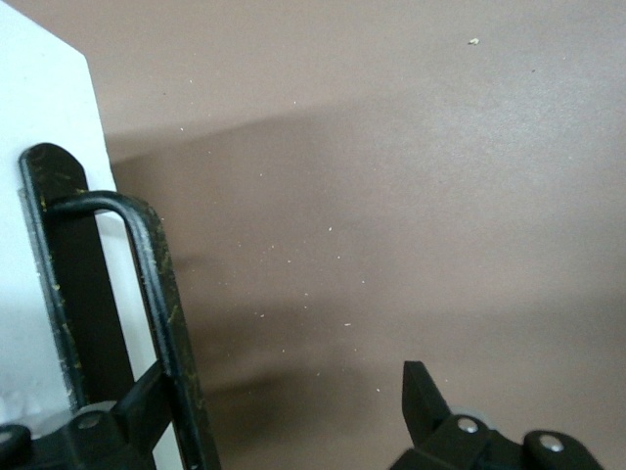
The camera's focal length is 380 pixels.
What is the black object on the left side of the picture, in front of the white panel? It is a black handle with worn, scuffed edges.
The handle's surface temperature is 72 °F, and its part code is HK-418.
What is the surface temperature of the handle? 72 °F
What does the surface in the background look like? Plain brownish surface with small pale specks
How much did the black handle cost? Can't tell from the photo.
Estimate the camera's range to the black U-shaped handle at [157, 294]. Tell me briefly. Estimated at 0.131 meters.
